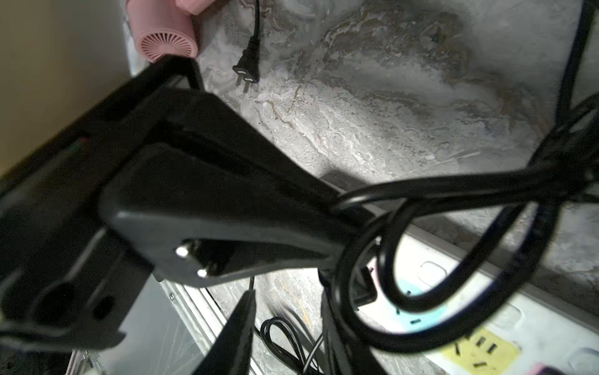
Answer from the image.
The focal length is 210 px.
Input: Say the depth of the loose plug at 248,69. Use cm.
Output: 22.8 cm
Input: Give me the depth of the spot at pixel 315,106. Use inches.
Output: 8.1 in
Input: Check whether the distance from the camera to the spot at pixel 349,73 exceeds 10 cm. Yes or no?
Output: Yes
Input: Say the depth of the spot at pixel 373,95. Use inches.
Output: 7.1 in
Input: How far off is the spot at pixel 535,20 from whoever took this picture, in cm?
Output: 13.4 cm
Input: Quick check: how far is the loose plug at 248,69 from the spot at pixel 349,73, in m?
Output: 0.109 m
